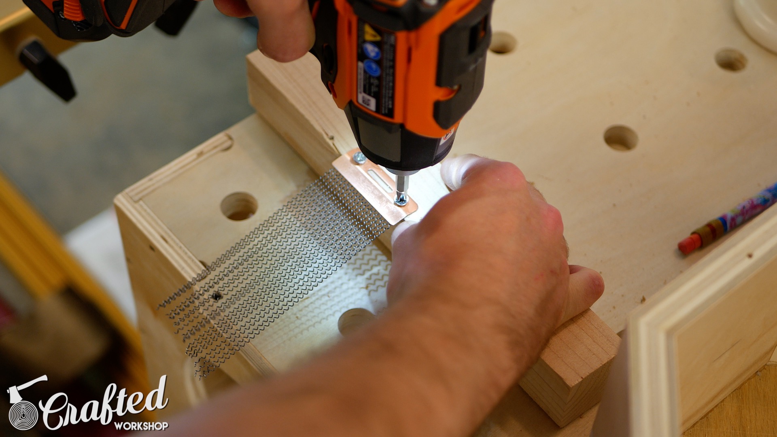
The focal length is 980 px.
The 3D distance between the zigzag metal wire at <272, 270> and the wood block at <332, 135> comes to 84 millimetres.
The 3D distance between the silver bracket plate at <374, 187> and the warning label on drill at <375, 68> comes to 113 millimetres.
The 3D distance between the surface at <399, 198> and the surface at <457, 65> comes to 117 millimetres.
